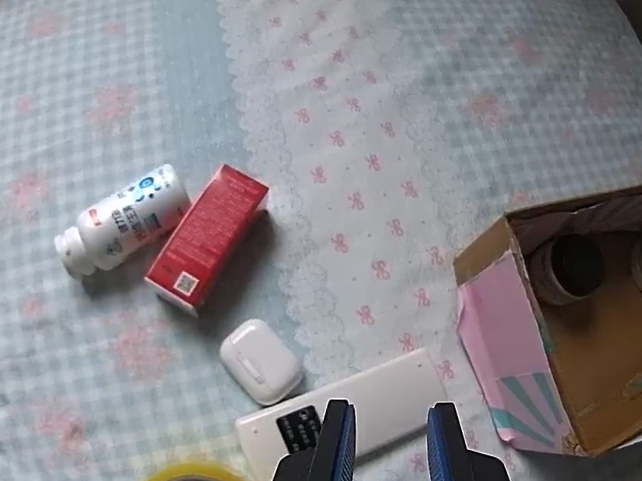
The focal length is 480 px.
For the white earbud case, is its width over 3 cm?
Yes
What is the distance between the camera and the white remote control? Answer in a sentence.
It's about 35.8 cm away.
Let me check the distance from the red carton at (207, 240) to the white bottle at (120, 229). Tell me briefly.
6.6 cm or so.
